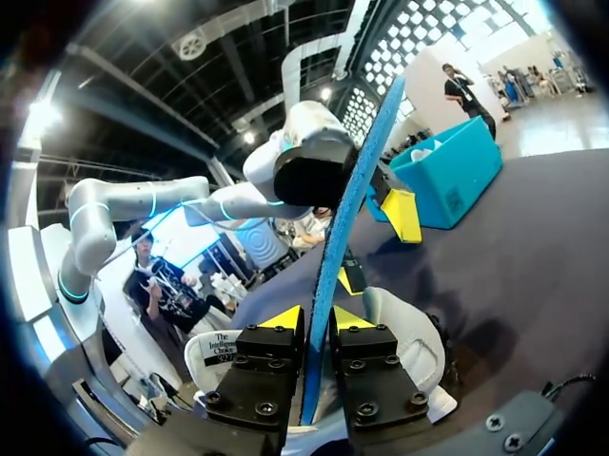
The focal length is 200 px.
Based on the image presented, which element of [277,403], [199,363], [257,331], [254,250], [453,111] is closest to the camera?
[277,403]

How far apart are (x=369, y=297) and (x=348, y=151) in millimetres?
183

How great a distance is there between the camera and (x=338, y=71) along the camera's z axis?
5151mm

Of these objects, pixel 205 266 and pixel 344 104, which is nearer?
pixel 205 266

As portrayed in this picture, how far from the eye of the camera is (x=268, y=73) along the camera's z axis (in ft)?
13.31

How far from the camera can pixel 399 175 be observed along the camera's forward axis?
366 mm

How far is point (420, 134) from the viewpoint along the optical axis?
5485 mm

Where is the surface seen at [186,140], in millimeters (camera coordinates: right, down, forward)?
(-3620, -2572, 4181)

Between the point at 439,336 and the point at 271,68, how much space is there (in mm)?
6056

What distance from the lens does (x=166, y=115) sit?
3.14m

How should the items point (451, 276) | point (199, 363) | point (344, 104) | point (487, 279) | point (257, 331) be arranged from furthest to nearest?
point (344, 104), point (451, 276), point (487, 279), point (199, 363), point (257, 331)

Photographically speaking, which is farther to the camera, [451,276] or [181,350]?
[181,350]

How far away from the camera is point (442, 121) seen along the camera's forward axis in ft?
13.46

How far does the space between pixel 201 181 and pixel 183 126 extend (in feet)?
18.22

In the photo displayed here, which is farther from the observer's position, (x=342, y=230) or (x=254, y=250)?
(x=254, y=250)

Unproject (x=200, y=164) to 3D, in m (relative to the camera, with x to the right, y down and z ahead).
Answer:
(-3.971, -2.328, 5.639)

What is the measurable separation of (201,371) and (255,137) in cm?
747.2

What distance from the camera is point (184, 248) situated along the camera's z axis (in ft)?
5.78

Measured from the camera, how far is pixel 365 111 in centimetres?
643.9

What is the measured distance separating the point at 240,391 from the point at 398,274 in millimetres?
321

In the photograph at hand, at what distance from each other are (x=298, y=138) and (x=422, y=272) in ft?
0.92

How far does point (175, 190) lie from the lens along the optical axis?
477 millimetres

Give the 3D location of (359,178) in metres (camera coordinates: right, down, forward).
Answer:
(0.017, -0.022, 0.078)
